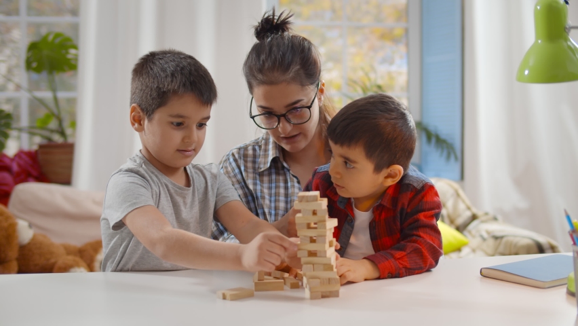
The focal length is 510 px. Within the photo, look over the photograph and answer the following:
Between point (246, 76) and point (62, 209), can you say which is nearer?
point (246, 76)

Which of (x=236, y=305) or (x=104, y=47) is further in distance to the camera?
(x=104, y=47)

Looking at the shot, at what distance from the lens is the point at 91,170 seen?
124 inches

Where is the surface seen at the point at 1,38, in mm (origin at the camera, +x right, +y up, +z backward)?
(-1884, 816, -3348)

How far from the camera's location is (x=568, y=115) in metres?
3.53

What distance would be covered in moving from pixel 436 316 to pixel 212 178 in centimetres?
89

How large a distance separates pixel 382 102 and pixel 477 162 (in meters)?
2.55

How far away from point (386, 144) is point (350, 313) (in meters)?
0.50

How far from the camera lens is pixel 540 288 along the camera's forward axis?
1.11 meters

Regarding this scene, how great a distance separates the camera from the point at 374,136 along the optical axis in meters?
1.27

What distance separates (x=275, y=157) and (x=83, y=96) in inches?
69.1

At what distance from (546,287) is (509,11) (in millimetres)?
3017

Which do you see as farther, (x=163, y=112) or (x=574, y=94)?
(x=574, y=94)

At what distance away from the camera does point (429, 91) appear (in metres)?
3.95

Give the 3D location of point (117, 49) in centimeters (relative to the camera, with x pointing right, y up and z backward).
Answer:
(-107, 71, -319)

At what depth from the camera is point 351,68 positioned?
4020 millimetres

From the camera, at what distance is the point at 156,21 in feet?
10.4

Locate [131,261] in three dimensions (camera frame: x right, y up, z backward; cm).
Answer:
(-43, -27, -140)

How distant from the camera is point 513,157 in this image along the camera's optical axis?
3.66 meters

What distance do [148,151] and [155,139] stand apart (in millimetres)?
90

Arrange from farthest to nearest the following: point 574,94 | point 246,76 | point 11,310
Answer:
point 574,94 > point 246,76 > point 11,310

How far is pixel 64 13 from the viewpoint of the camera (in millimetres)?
3449

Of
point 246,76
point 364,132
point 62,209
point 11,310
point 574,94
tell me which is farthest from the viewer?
point 574,94
